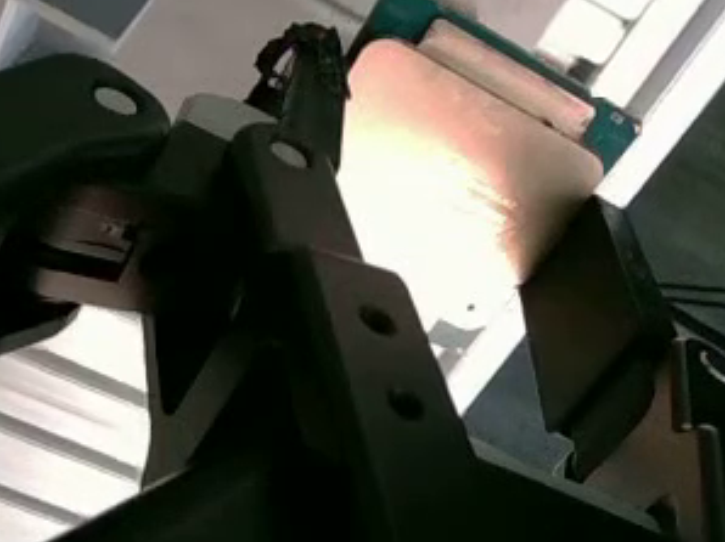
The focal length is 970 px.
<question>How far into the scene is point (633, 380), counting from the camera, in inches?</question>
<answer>around 5.0 in</answer>
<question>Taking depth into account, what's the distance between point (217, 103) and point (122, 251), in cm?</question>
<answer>around 2.8 cm</answer>
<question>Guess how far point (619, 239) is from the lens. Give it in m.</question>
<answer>around 0.144 m</answer>
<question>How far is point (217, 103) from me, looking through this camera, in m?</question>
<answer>around 0.126 m</answer>
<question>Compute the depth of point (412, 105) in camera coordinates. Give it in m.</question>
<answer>around 0.144 m</answer>
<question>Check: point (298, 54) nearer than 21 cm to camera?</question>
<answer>yes</answer>
